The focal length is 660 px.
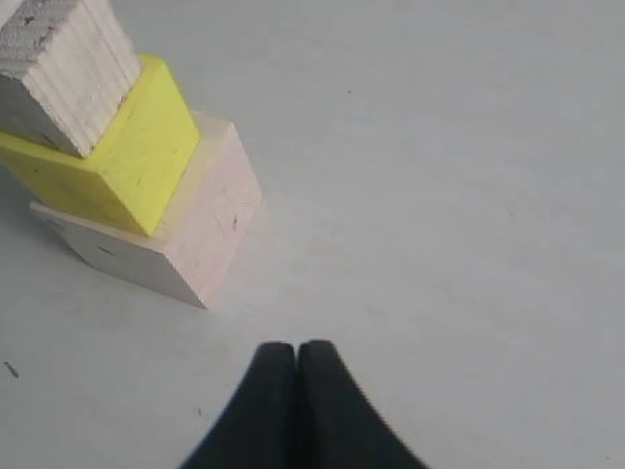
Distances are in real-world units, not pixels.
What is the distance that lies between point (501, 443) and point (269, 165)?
20.8cm

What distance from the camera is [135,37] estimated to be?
489 millimetres

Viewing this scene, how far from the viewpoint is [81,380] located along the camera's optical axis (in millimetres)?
378

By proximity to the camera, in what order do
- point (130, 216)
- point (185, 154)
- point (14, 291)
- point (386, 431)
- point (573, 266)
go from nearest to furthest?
point (386, 431), point (130, 216), point (185, 154), point (573, 266), point (14, 291)

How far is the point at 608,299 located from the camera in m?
0.358

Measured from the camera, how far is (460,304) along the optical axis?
1.204 ft

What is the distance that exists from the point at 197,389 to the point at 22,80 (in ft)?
0.667

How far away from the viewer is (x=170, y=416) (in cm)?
36.2

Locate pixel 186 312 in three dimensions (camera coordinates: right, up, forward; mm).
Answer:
(-73, -45, 386)

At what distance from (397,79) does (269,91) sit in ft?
0.284

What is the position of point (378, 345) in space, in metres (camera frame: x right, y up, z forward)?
(0.035, -0.059, 0.363)

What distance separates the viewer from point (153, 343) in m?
0.381

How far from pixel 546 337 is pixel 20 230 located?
0.323 m

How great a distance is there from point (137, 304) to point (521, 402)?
0.218m

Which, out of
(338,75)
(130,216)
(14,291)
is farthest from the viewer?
(338,75)

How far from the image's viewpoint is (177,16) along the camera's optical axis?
49.2cm

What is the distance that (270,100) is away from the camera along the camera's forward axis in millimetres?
446

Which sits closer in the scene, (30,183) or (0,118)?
(0,118)

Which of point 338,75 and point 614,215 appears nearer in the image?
point 614,215

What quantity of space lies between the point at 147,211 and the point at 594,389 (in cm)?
23.4

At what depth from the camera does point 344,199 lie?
40.5 centimetres

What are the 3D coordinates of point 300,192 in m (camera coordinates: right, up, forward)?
(-0.008, 0.026, 0.411)

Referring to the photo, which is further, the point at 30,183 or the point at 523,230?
the point at 523,230
